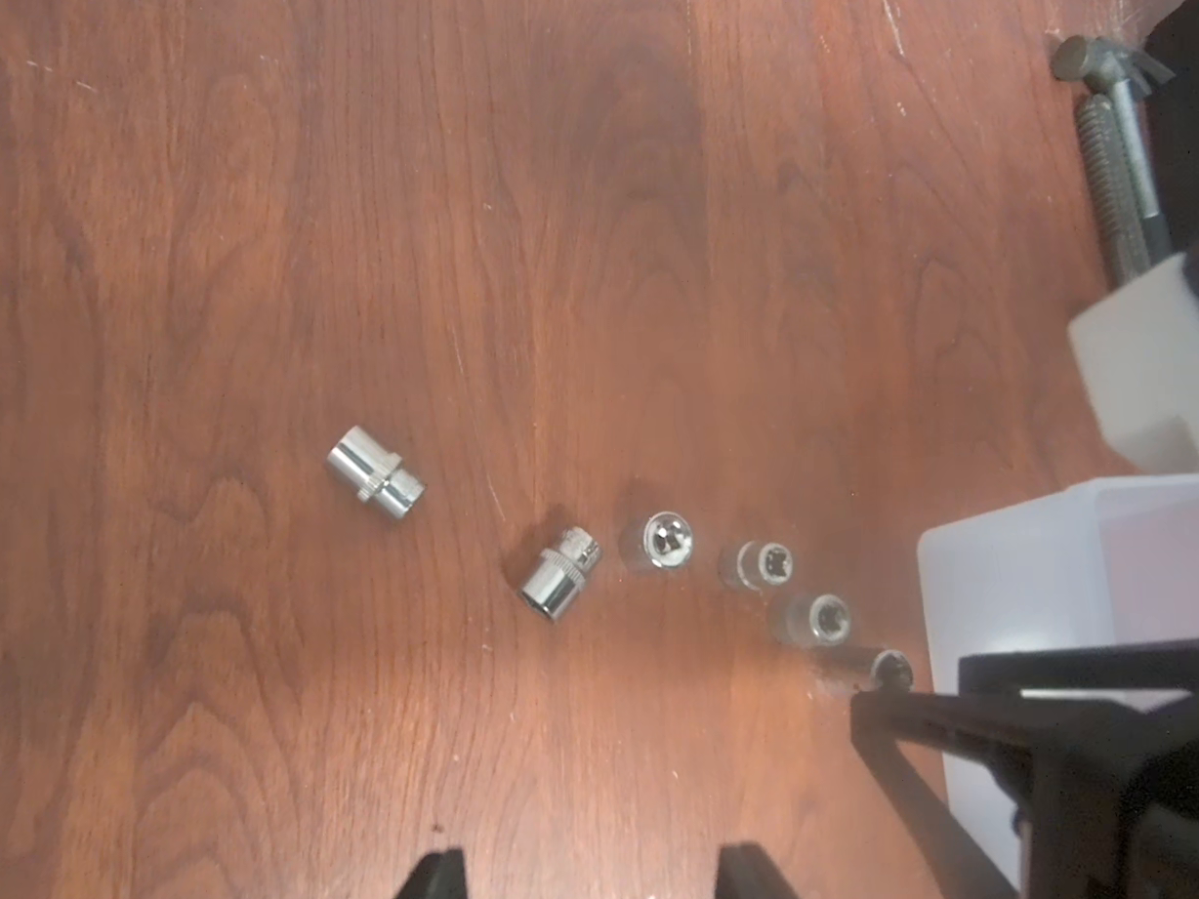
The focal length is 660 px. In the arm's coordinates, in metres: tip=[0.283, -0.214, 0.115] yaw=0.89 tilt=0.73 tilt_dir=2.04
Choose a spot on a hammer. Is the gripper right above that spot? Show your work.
Hammer: at (1130, 116)
Where the gripper would land: (475, 745)
Gap right in the picture ≈ 0.310 m
Gap up in the picture ≈ 0.264 m
Picture right, in the arm's axes = (cos(yaw), sin(yaw)) = (cos(0.89), sin(0.89)) = (0.629, 0.777)
Picture up, in the arm's axes = (-sin(yaw), cos(yaw)) = (-0.777, 0.629)
Move = gap right * picture right + gap up * picture up = 0.310 * (0.629, 0.777) + 0.264 * (-0.777, 0.629) = (-0.010, 0.407) m
Goal = tip + move = (0.283, -0.214) + (-0.010, 0.407) = (0.273, 0.193) m
Length of the move = sqrt((-0.010)^2 + 0.407^2) = 0.407 m
Lined up (within 0.02 m)? 0.407 >= 0.02, so no
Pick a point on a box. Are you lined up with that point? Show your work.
Box: at (1013, 585)
Where the gripper would land: (475, 745)
Gap right in the picture ≈ 0.167 m
Gap up in the picture ≈ 0.044 m
Picture right, in the arm's axes = (cos(yaw), sin(yaw)) = (cos(0.89), sin(0.89)) = (0.629, 0.777)
Picture up, in the arm's axes = (-sin(yaw), cos(yaw)) = (-0.777, 0.629)
Move = gap right * picture right + gap up * picture up = 0.167 * (0.629, 0.777) + 0.044 * (-0.777, 0.629) = (0.071, 0.157) m
Goal = tip + move = (0.283, -0.214) + (0.071, 0.157) = (0.354, -0.057) m
Length of the move = sqrt(0.071^2 + 0.157^2) = 0.172 m
Lined up (within 0.02 m)? 0.172 >= 0.02, so no
